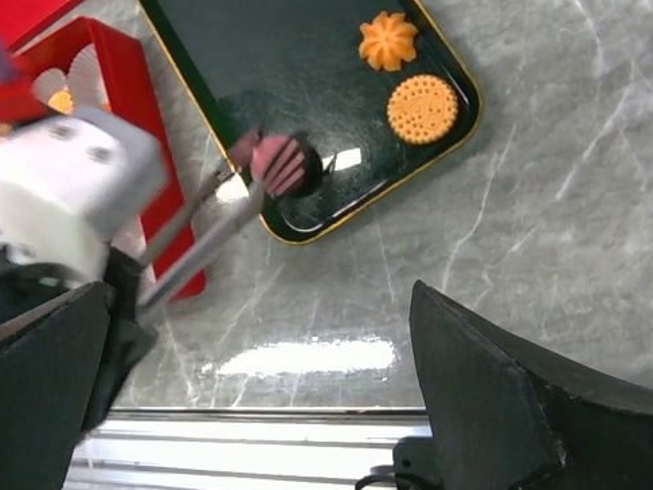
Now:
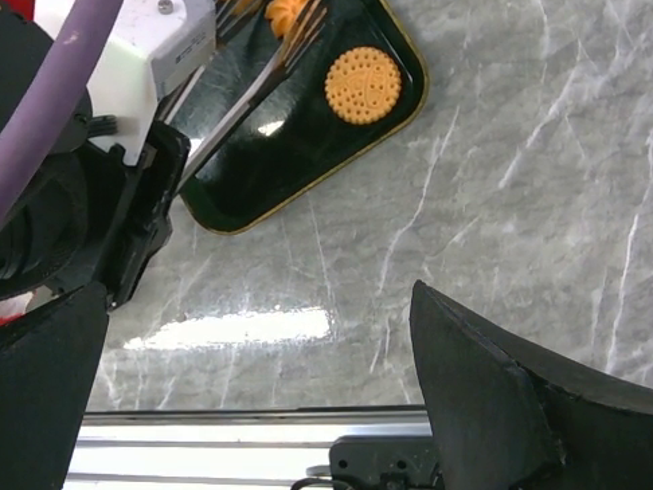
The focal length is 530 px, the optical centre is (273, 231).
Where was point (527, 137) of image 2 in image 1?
[583, 151]
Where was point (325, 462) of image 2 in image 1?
[389, 462]
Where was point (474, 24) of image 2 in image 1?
[529, 49]
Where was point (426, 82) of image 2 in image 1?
[481, 104]
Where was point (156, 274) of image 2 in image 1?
[232, 281]
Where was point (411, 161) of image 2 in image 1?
[470, 176]
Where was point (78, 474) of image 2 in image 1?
[156, 467]
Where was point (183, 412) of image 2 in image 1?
[253, 411]
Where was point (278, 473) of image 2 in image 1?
[343, 471]
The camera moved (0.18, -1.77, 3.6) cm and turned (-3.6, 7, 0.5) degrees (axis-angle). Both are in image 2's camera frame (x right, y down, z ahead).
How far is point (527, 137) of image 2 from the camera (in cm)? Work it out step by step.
Match in image 1: (583, 151)
Lens distortion: small
Without the rotation = (583, 151) rotated by (3.6, -7, -0.5) degrees = (504, 120)
Disparity in x = 504 − 527 = -23 px
Pixels from centre = 504 − 273 = 231 px
Depth = (focal length × move right − pixels from centre × move ahead) / disparity = (530 × 0.18 − 231 × 3.6) / (-23) = (95.4 − 831.6) / (-23) = -736.2 / (-23) = 32.0 cm
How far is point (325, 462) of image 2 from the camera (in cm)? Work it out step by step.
Match in image 1: (389, 462)
Lens distortion: small
Without the rotation = (389, 462) rotated by (3.6, -7, -0.5) degrees = (322, 419)
Disparity in y = 419 − 462 = -43 px
Pixels from centre = 419 − 231 = 188 px
Depth = (focal length × move down − pixels from centre × move ahead) / disparity = (530 × (-1.77) − 188 × 3.6) / (-43) = (-938.1 − 676.8) / (-43) = -1614.9 / (-43) = 37.6 cm
